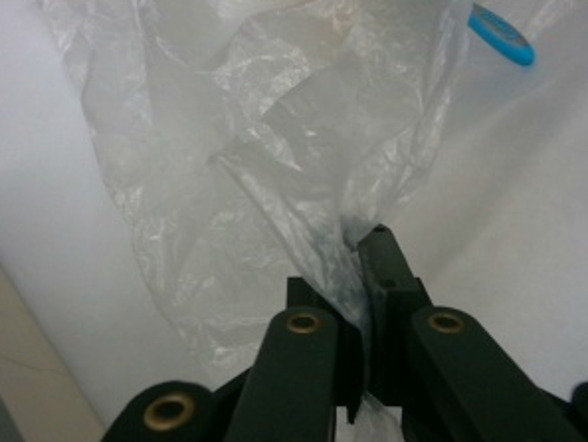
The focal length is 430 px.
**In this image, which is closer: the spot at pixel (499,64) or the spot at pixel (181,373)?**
Looks like the spot at pixel (181,373).

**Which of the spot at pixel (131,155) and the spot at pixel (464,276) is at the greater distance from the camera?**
The spot at pixel (131,155), it's more distant.

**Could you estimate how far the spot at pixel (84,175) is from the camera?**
Roughly 9.5 inches.

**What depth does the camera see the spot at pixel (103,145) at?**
Roughly 9.6 inches from the viewpoint.

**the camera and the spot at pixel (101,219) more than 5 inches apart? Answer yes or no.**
yes

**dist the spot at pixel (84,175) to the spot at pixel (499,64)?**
It's about 9.5 inches.

